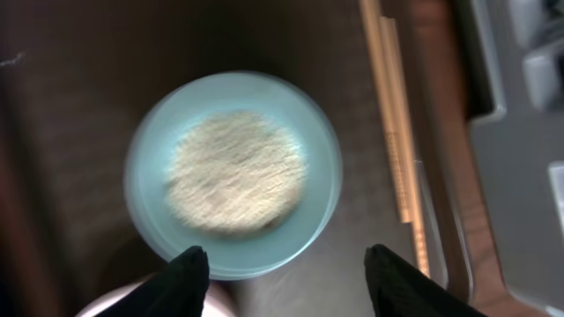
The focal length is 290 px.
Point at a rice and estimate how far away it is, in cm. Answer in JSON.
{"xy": [238, 174], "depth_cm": 19.8}
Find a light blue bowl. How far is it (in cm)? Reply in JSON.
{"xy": [230, 92], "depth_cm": 18.8}
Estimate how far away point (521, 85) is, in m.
0.19
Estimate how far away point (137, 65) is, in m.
0.20
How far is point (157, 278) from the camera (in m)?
0.07
